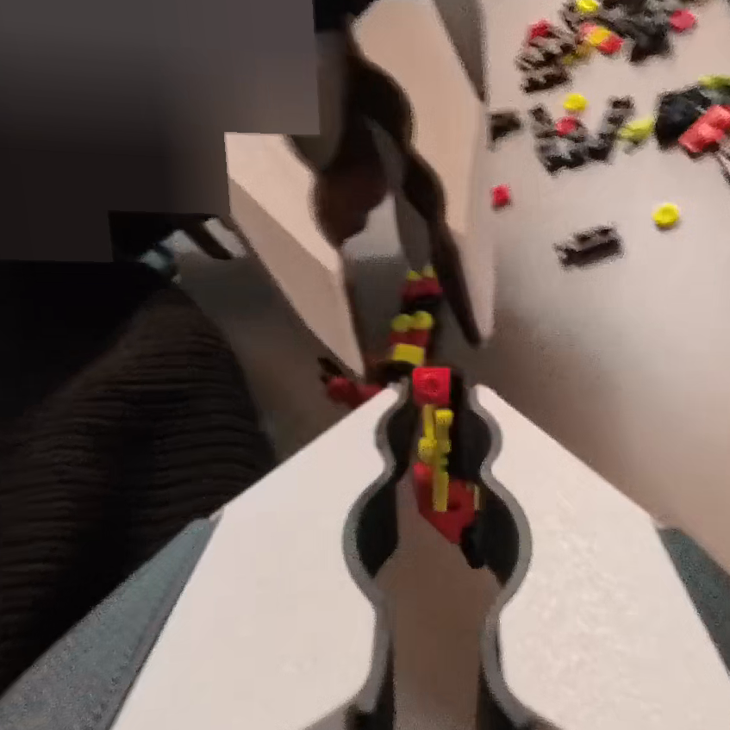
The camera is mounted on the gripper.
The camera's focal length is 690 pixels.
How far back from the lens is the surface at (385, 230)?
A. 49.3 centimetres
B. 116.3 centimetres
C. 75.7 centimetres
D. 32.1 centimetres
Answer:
D. 32.1 centimetres
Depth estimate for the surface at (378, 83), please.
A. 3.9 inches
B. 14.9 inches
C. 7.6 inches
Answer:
C. 7.6 inches
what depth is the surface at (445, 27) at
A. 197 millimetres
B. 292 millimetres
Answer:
A. 197 millimetres
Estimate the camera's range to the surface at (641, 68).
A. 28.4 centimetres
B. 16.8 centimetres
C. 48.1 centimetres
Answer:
A. 28.4 centimetres
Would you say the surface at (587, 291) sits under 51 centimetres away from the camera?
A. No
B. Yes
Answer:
B. Yes
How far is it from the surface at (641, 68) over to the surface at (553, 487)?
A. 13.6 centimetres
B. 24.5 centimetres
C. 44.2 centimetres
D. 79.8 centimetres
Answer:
B. 24.5 centimetres
